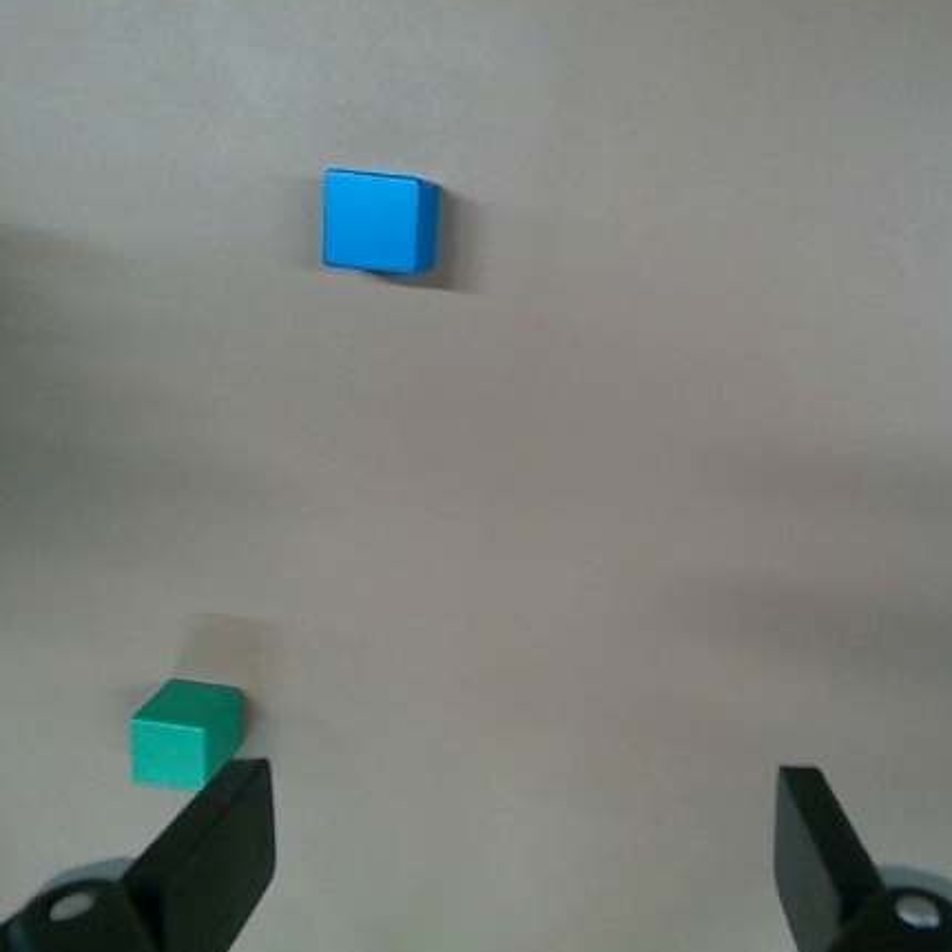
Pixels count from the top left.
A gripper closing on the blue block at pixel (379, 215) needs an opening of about 5.8 cm.
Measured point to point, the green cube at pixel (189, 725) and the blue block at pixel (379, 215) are 33.9 cm apart.
